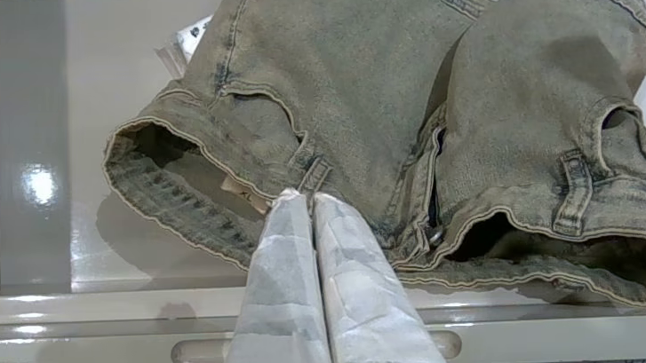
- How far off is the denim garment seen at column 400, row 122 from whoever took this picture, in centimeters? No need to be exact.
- 41 cm or so.
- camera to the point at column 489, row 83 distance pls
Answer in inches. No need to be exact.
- It's 14 in away.
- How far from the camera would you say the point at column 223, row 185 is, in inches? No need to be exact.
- That's 12 in.
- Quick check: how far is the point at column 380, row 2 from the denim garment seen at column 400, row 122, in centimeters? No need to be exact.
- Roughly 8 cm.
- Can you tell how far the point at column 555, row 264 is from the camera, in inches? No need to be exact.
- The depth is 11 in.
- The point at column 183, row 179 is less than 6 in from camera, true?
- No
